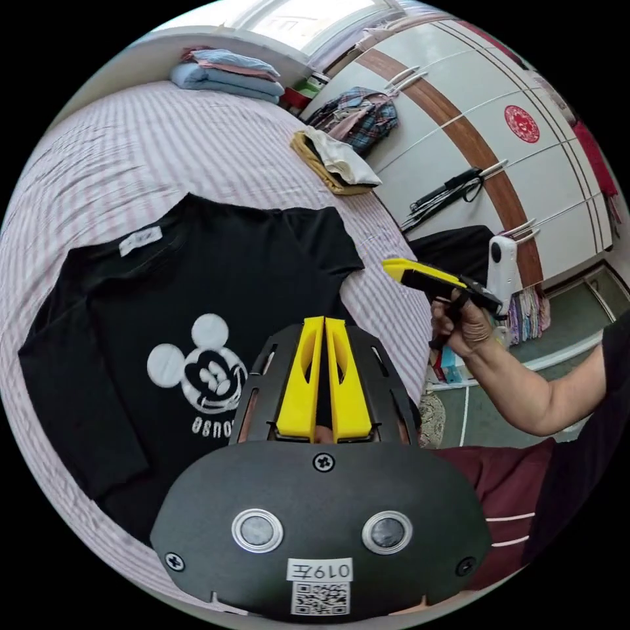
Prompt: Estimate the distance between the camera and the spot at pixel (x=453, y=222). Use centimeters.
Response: 129.0 cm

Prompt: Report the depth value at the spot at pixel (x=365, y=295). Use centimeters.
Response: 58.7 cm

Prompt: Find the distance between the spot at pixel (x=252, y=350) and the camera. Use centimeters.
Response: 32.0 cm

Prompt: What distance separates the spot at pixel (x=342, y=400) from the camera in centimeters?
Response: 7.2 cm

